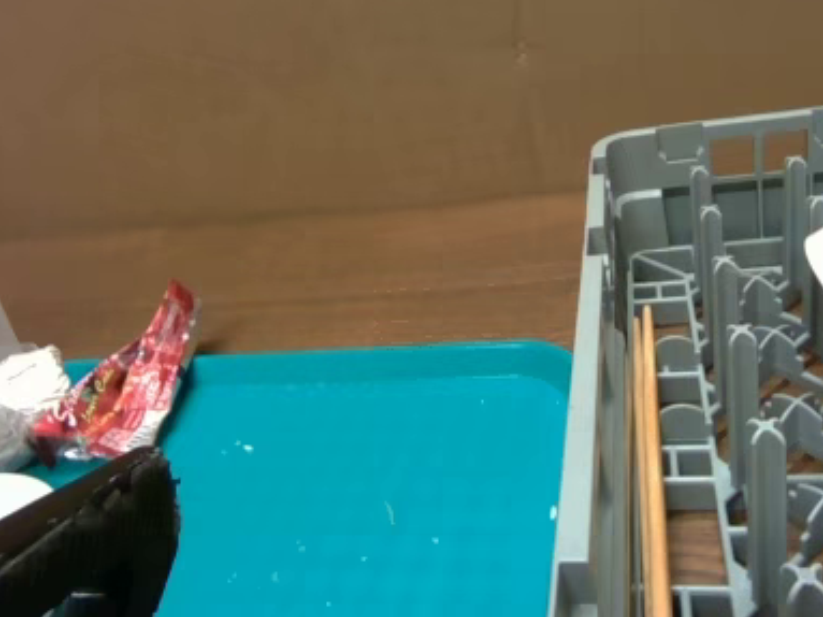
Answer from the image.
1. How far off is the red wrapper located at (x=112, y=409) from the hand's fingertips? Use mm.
413 millimetres.
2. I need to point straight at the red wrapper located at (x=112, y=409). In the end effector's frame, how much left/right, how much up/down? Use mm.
Left 242 millimetres, then down 203 millimetres.
